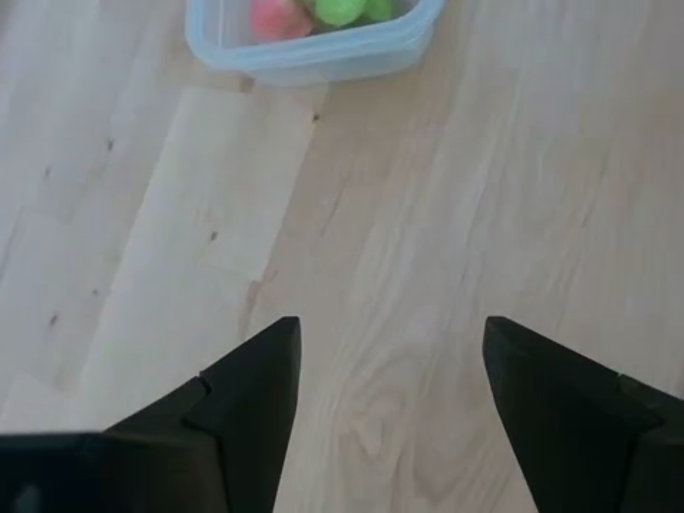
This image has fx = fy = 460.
straight-line distance the surface at (553, 408) to the surface at (91, 386) = 0.261 m
the surface at (486, 466) observed depth = 0.190 m
depth reading for the surface at (91, 386) = 0.262 m
true distance the surface at (143, 250) to the surface at (280, 146) = 0.100 m
distance the surface at (384, 352) to the surface at (389, 488) = 0.059 m
greater camera distance (the surface at (280, 146), the surface at (553, 408)) = The surface at (280, 146)
farther from camera (the surface at (384, 352) vs the surface at (143, 250)) = The surface at (143, 250)
